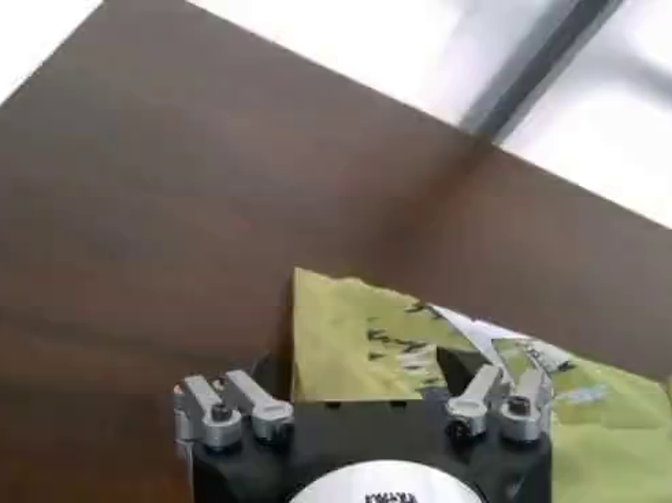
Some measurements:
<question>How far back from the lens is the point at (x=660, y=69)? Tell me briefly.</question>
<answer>Somewhere near 0.694 m.</answer>
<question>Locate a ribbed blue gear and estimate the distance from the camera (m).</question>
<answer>This image doesn't seem to have a ribbed blue gear in it.</answer>
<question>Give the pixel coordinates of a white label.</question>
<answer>(x=481, y=332)</answer>
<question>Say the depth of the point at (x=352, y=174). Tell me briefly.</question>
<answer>0.421 m, roughly.</answer>
